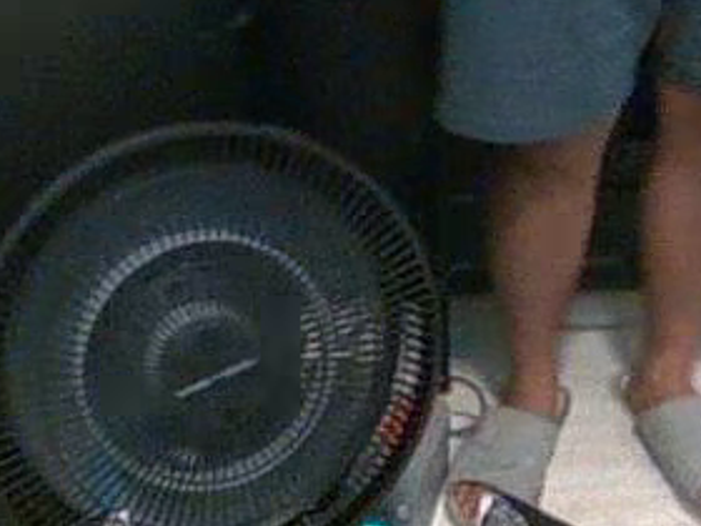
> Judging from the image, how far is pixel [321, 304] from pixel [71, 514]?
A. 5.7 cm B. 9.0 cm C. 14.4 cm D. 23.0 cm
D.
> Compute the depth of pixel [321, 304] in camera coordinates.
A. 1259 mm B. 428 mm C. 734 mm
C.
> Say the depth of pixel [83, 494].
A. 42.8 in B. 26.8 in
B.
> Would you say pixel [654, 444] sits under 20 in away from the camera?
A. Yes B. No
B.
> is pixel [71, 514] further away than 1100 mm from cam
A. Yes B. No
B.
